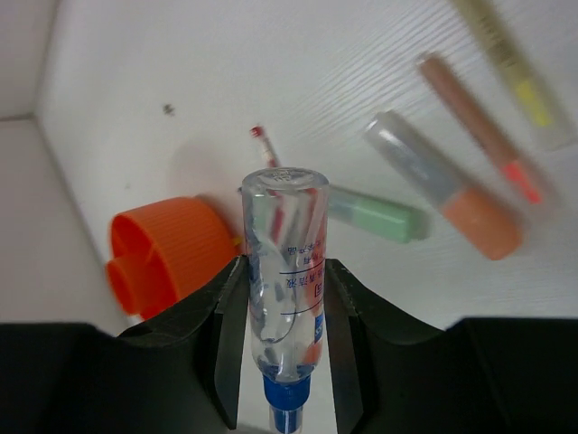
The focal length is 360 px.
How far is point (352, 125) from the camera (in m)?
0.260
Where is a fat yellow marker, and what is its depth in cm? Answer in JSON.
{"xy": [554, 130], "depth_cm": 18.0}
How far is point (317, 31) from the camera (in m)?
0.256
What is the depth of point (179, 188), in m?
0.458
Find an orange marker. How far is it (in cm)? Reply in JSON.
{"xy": [492, 140], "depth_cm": 19.8}
